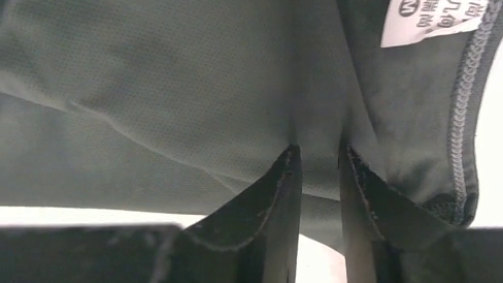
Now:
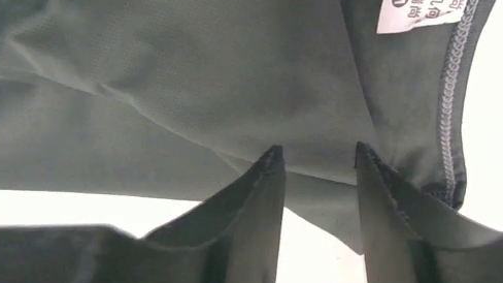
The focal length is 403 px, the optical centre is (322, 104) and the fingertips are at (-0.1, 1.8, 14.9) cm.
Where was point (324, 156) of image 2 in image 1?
[322, 173]
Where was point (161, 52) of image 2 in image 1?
[136, 66]
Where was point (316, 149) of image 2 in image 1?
[314, 165]
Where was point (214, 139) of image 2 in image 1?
[203, 159]
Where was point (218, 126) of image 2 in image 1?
[205, 145]
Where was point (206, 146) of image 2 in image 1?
[194, 165]
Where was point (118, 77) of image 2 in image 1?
[89, 95]
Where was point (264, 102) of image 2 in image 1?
[255, 119]
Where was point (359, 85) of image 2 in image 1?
[360, 97]
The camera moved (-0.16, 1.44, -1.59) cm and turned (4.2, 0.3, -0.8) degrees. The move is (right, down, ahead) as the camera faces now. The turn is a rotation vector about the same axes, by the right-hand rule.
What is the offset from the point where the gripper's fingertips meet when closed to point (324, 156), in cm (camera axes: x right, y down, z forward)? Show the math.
In image 1: (322, 173)
Lens distortion: small
With the camera's turn undone = (322, 173) rotated by (-4.2, -0.3, 0.8) degrees = (319, 204)
Disparity in y = 204 - 156 = 48 px
Pixels from centre = 204 - 104 = 100 px
Depth = (focal length * move down - pixels from centre * move ahead) / disparity = (403 * 1.44 - 100 * (-1.59)) / 48 = (580.32 - (-159)) / 48 = 739.32 / 48 = 15.4 cm
Right of the camera = (x - centre x) * depth / focal length = (324 - 322) * 15.4 / 403 = 0.1 cm
Down from the camera = (y - centre y) * depth / focal length = (156 - 104) * 15.4 / 403 = 2.0 cm
From the fingertips = (right, down, depth) - fingertips = (0.1, 2.0, 15.4) - (-0.1, 1.8, 14.9) = (0.2, 0.2, 0.5) cm
Would closing now pinch that exact spot? yes
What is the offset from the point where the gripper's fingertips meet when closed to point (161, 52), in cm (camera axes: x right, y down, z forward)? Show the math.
In image 1: (136, 66)
Lens distortion: small
With the camera's turn undone = (136, 66) rotated by (-4.2, -0.3, 0.8) degrees = (135, 93)
Disparity in y = 93 - 52 = 41 px
Pixels from centre = 93 - 104 = -11 px
Depth = (focal length * move down - pixels from centre * move ahead) / disparity = (403 * 1.44 - (-11) * (-1.59)) / 41 = (580.32 - 17.49) / 41 = 562.83 / 41 = 13.7 cm
Right of the camera = (x - centre x) * depth / focal length = (161 - 322) * 13.7 / 403 = -5.5 cm
Down from the camera = (y - centre y) * depth / focal length = (52 - 104) * 13.7 / 403 = -1.8 cm
From the fingertips = (right, down, depth) - fingertips = (-5.5, -1.8, 13.7) - (-0.1, 1.8, 14.9) = (-5.4, -3.6, -1.2) cm
Would closing now pinch that exact spot? no
